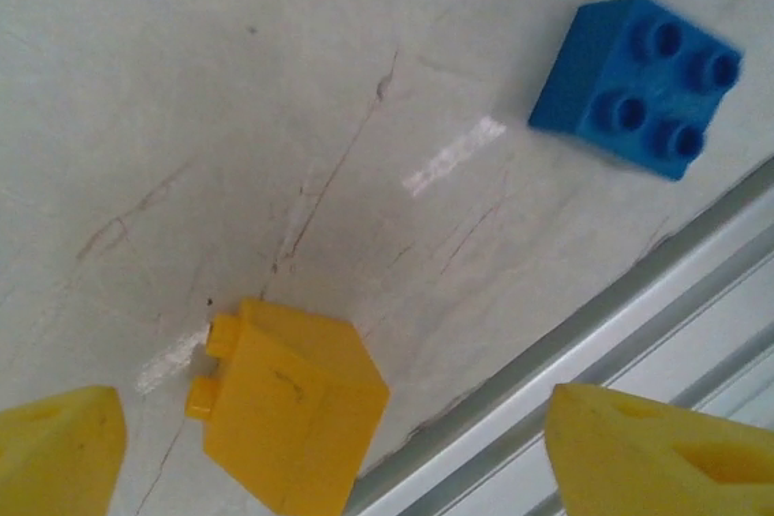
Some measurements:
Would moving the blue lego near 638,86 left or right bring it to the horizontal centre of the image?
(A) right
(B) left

B

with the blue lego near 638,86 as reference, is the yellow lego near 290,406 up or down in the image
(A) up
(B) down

B

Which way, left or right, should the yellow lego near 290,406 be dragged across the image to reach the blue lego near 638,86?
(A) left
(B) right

B

